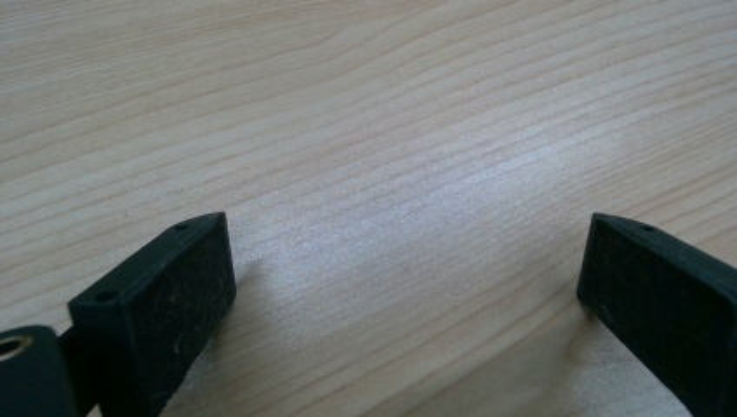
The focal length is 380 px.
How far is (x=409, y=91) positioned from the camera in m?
0.131

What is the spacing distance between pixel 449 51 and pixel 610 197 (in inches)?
2.95

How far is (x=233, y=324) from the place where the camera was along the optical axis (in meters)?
0.096

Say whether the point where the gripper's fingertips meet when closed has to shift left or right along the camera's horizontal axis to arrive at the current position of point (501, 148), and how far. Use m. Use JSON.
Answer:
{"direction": "right", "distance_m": 0.033}

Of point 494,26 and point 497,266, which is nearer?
point 497,266

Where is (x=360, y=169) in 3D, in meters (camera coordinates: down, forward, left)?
(-0.012, 0.117, 0.003)

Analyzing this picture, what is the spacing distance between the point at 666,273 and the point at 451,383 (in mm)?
51

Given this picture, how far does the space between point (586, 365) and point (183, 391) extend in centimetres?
9.8

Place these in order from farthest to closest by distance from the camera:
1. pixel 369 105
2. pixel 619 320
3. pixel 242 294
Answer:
1. pixel 369 105
2. pixel 242 294
3. pixel 619 320

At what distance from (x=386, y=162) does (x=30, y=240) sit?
105 mm

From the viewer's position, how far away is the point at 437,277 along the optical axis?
0.335 feet

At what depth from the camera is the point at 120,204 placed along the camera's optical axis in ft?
0.366

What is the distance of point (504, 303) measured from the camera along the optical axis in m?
0.099

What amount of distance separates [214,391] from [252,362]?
0.011 m

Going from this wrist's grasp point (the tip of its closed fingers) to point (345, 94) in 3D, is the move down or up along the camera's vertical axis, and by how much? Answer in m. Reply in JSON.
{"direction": "up", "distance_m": 0.047}

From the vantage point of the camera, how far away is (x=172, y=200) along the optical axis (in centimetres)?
11.2

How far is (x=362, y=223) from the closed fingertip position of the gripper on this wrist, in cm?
1.3

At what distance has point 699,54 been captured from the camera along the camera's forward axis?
0.139 meters

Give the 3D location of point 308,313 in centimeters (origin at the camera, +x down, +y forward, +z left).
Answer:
(2.7, 9.8, 1.6)

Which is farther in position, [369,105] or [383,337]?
[369,105]

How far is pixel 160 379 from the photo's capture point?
6.4cm

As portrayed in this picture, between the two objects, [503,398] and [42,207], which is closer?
[503,398]

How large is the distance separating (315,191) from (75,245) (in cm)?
6.9

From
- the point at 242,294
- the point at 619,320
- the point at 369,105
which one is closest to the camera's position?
the point at 619,320

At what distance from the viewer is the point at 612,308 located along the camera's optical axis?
78 millimetres

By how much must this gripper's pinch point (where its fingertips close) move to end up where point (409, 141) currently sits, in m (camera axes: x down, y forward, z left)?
(-0.029, 0.008, -0.003)

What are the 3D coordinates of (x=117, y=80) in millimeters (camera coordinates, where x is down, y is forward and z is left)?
(-46, 133, 89)
